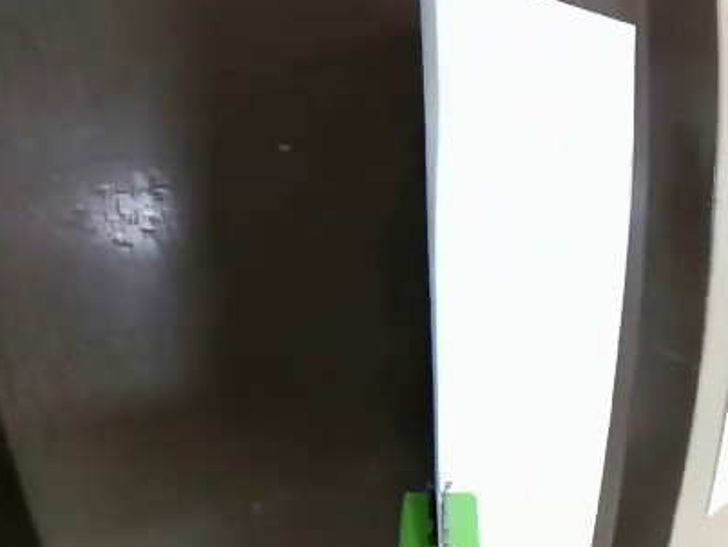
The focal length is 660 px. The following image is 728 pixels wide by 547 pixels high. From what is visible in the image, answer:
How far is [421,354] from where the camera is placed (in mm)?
212

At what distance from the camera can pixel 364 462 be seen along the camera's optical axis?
209mm

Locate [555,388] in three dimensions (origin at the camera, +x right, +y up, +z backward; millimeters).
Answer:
(73, -44, -242)

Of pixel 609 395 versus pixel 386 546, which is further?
pixel 609 395

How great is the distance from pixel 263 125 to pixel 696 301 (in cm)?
19.8

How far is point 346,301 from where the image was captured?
0.195 m

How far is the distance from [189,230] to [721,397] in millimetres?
323

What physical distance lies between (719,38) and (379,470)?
0.715ft

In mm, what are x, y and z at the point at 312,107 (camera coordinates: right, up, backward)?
(-15, 46, -178)

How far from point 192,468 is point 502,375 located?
0.357ft

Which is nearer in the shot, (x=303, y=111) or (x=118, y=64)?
(x=118, y=64)

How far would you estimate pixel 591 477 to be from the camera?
10.87 inches

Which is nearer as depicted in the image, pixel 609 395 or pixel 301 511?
pixel 301 511

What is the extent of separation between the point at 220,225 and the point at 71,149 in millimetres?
44

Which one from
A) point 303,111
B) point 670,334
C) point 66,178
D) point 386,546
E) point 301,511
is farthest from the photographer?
point 670,334

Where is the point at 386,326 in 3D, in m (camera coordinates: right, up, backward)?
(0.007, -0.017, -0.204)

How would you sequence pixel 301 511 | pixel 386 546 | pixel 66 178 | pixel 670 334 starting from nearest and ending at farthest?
pixel 66 178 < pixel 301 511 < pixel 386 546 < pixel 670 334

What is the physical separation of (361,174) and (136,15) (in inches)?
3.08

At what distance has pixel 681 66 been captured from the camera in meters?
0.241

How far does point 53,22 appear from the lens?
13.8 centimetres

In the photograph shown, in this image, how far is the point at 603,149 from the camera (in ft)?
0.787

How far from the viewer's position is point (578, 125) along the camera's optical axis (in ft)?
0.738

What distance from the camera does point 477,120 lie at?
0.194m
